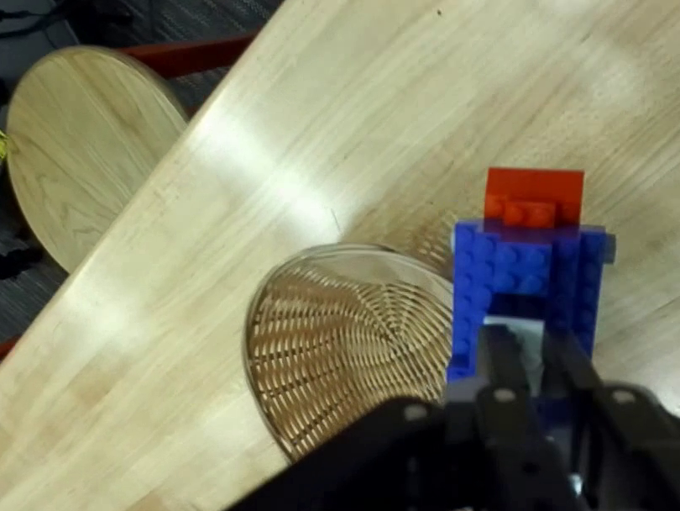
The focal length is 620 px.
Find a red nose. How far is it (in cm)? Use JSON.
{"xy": [535, 197], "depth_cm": 19.2}
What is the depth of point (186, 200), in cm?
37.2
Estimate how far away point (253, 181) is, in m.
0.35
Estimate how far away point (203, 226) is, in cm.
37.6
